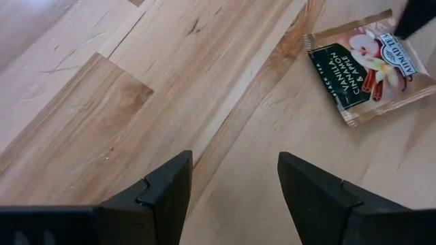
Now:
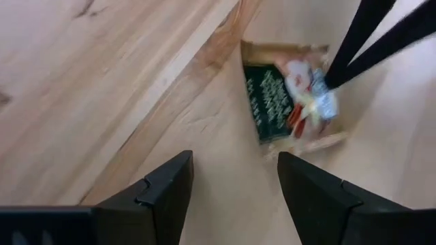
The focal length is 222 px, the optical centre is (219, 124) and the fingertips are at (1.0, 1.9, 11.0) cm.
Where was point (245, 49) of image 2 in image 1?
[309, 40]
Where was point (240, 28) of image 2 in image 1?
[309, 24]
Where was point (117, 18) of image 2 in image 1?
[213, 31]
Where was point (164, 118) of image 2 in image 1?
[252, 101]
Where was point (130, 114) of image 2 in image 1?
[227, 98]
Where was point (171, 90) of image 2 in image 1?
[256, 79]
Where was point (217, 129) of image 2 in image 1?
[297, 106]
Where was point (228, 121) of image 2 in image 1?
[307, 98]
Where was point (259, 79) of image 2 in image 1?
[326, 59]
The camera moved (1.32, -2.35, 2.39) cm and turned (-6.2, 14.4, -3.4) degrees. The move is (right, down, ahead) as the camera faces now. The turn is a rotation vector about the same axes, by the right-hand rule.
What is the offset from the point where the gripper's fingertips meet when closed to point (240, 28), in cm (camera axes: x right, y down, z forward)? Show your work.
Match in image 1: (309, 24)
Lens distortion: small
Without the rotation = (309, 24) rotated by (6.2, -14.4, 3.4) degrees = (258, 6)
Disparity in y = 6 - 28 = -22 px
Pixels from centre = 6 - 124 = -118 px
Depth = (focal length × move down - pixels from centre × move ahead) / disparity = (222 × (-2.35) - (-118) × 2.39) / (-22) = (-521.7 - (-282.02)) / (-22) = -239.68 / (-22) = 10.9 cm
Right of the camera = (x - centre x) × depth / focal length = (240 - 219) × 10.9 / 222 = 1.0 cm
Down from the camera = (y - centre y) × depth / focal length = (28 - 124) × 10.9 / 222 = -4.7 cm
Offset = (right, down, depth) - fingertips = (1.0, -4.7, 10.9) - (1.0, 1.9, 11.0) = (0.0, -6.6, -0.1) cm
Would closing now pinch that exact spot? no
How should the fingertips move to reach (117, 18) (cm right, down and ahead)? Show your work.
Match in image 1: (213, 31)
Lens distortion: small
Without the rotation = (213, 31) rotated by (6.2, -14.4, 3.4) degrees = (161, -5)
Disparity in x = 161 - 117 = 44 px
Pixels from centre = 161 - 219 = -58 px
Depth = (focal length × move right - pixels from centre × move ahead) / disparity = (222 × 1.32 - (-58) × 2.39) / 44 = (293.04 - (-138.62)) / 44 = 431.66 / 44 = 9.8 cm
Right of the camera = (x - centre x) × depth / focal length = (117 - 219) × 9.8 / 222 = -4.5 cm
Down from the camera = (y - centre y) × depth / focal length = (18 - 124) × 9.8 / 222 = -4.7 cm
Offset = (right, down, depth) - fingertips = (-4.5, -4.7, 9.8) - (1.0, 1.9, 11.0) = (-5.5, -6.6, -1.2) cm
Would closing now pinch that exact spot? no
